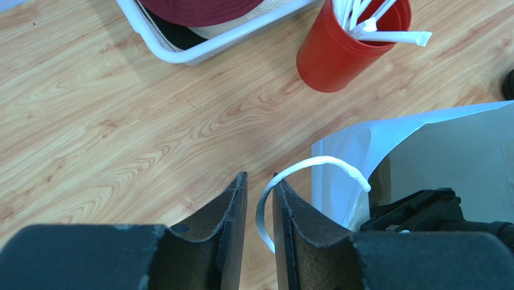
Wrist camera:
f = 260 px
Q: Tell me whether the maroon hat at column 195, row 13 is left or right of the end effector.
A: left
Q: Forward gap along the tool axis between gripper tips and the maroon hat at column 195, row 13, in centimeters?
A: 25.1 cm
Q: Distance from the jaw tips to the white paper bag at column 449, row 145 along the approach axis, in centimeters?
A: 10.0 cm
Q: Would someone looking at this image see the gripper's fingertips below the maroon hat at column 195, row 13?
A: yes
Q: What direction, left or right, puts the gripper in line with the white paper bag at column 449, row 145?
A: right
